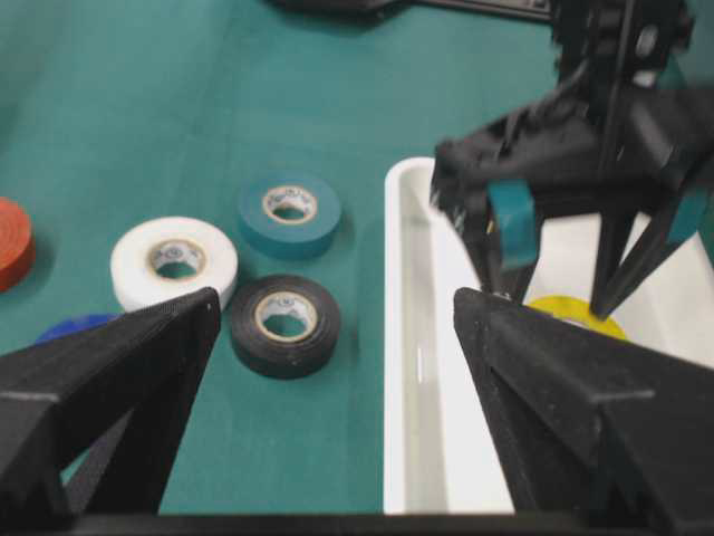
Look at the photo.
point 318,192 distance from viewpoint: 49 cm
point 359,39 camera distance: 66 cm
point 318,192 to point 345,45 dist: 22 cm
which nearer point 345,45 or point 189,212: Point 189,212
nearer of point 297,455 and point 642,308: Point 297,455
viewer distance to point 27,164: 49 cm
